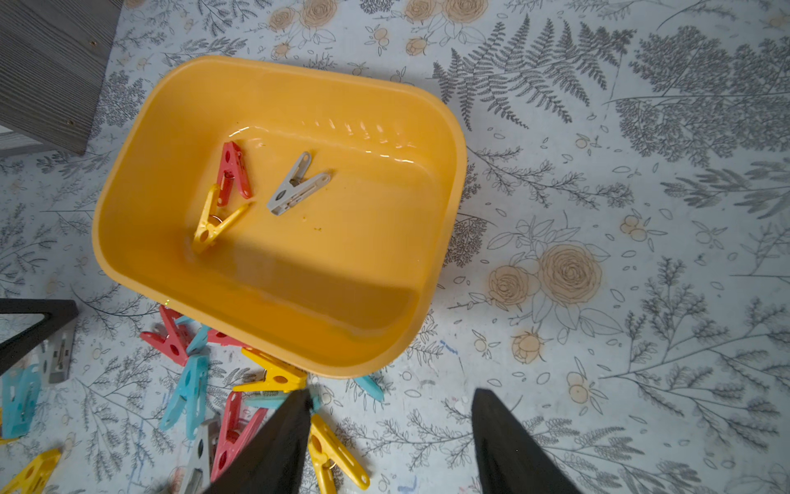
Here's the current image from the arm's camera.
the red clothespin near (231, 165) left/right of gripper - Left
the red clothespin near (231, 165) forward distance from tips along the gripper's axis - 18.8 cm
